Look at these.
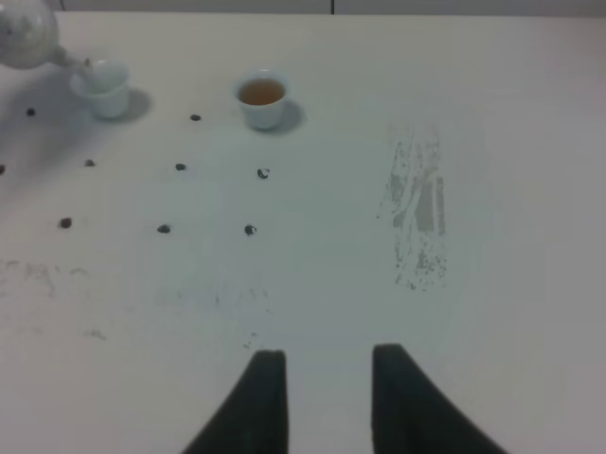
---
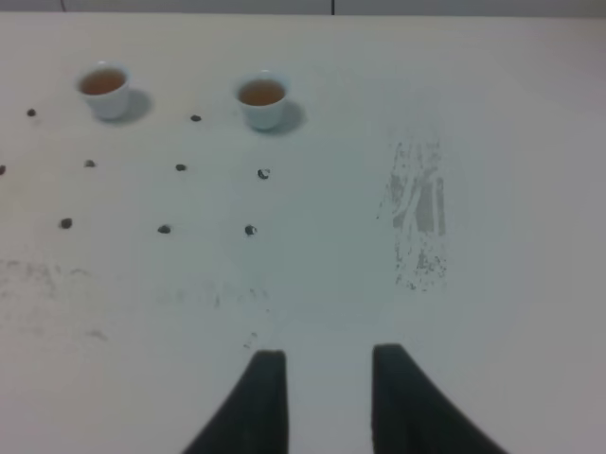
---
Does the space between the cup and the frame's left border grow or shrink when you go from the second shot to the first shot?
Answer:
grow
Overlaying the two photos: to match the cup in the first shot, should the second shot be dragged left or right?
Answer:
right
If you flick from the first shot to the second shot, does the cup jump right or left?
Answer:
left
